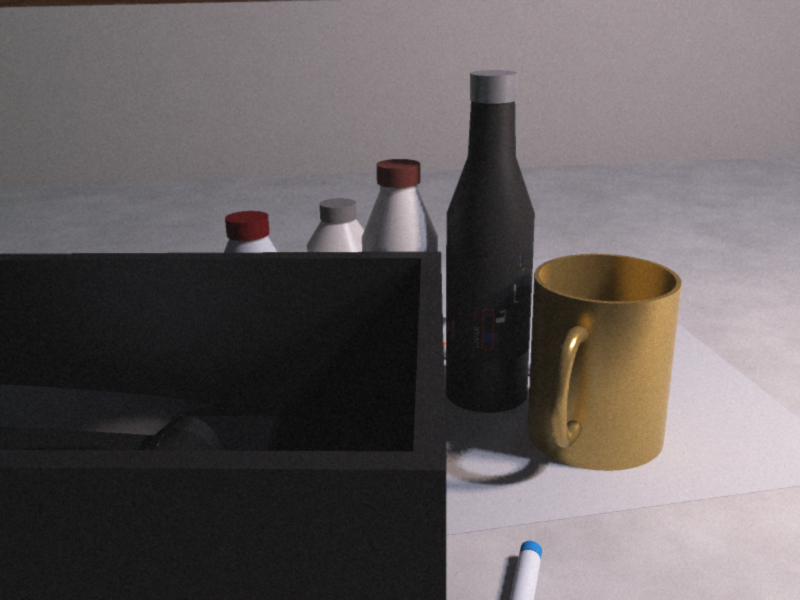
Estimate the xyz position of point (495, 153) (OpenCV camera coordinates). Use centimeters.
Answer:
(6.2, -9.5, 55.2)

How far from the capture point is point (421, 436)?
0.35 m

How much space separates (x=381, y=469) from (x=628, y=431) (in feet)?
0.82

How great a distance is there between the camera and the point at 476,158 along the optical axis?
55.7cm

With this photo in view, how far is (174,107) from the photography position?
123.5 centimetres

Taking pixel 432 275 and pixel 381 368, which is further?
pixel 381 368

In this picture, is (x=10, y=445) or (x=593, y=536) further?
(x=10, y=445)

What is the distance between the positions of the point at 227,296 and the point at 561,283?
0.22 meters

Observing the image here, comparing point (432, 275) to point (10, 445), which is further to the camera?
point (10, 445)

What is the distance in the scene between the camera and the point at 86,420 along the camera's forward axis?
0.43m

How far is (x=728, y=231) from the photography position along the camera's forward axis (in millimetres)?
991

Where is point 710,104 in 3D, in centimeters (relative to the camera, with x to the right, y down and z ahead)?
(47.2, -29.7, 129.9)

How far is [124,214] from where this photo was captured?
1104mm

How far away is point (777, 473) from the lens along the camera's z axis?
529 millimetres

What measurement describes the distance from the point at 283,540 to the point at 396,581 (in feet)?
0.16

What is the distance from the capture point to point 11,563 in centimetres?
34.8

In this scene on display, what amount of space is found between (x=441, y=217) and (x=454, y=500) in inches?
23.59

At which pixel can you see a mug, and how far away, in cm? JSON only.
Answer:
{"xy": [605, 359], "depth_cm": 50.7}
